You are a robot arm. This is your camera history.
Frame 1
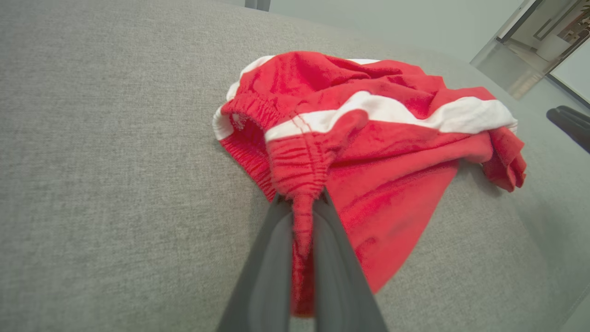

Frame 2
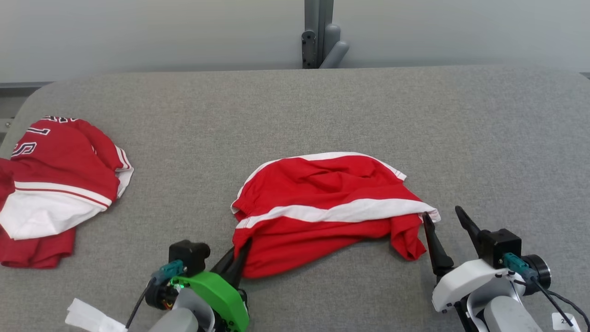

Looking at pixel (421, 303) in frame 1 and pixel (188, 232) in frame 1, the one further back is pixel (421, 303) in frame 1.
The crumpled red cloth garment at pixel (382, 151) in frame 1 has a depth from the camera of 131 millimetres.
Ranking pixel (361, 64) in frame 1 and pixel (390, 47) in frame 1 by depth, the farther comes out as pixel (390, 47) in frame 1.
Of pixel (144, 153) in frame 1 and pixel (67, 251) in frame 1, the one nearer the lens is pixel (67, 251) in frame 1.
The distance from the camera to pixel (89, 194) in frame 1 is 109 millimetres.
